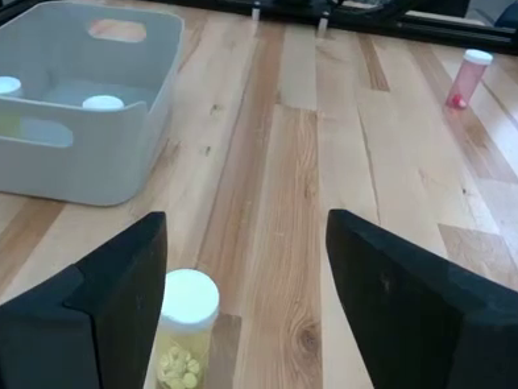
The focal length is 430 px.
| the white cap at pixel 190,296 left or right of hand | Left. |
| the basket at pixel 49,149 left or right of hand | Left. |
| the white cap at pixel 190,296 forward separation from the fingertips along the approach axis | 0.05 m. |
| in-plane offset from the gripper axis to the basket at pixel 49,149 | Left 0.11 m and down 0.03 m. |
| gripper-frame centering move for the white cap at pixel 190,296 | Left 0.02 m and down 0.06 m. |
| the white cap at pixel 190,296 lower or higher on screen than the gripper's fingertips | Lower. |
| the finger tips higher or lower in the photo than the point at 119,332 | Higher. |
